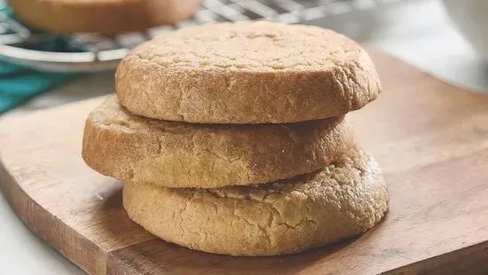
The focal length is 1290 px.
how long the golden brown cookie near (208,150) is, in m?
0.076 meters

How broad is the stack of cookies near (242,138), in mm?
82 millimeters

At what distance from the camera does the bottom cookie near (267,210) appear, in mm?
361 millimeters

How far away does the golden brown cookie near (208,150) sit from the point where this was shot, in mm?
359 millimeters

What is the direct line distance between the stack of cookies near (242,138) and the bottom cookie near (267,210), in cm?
2.1 centimeters

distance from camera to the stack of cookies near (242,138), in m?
0.360 meters

